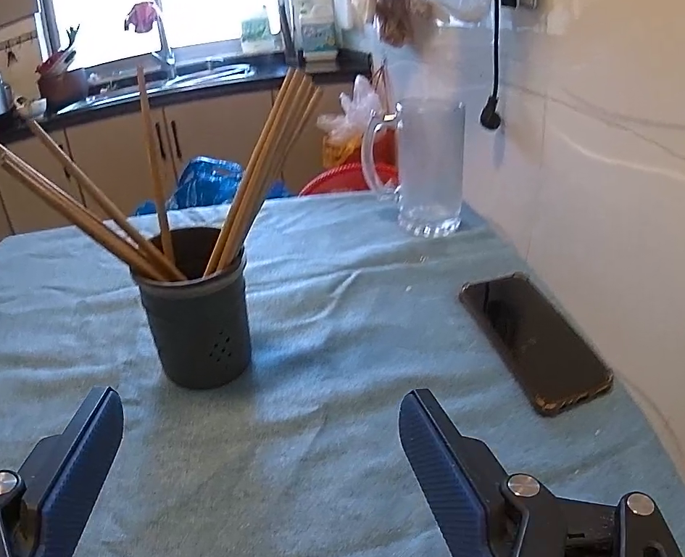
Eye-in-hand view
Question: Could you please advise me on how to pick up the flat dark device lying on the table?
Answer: Grip it gently by its edges

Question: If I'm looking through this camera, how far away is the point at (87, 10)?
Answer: 1543 mm

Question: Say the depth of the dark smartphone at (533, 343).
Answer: 350 mm

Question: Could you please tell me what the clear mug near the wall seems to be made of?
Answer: It seems to be made of glass or a clear, glass-like material.

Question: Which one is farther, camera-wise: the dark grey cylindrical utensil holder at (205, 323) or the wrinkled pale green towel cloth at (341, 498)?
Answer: the dark grey cylindrical utensil holder

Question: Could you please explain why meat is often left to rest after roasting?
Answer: Resting lets the juices settle back through the meat so it stays moist when cut.

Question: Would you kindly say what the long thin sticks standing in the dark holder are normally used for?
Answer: Picking up and eating food

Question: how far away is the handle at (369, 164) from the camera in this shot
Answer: 540 mm

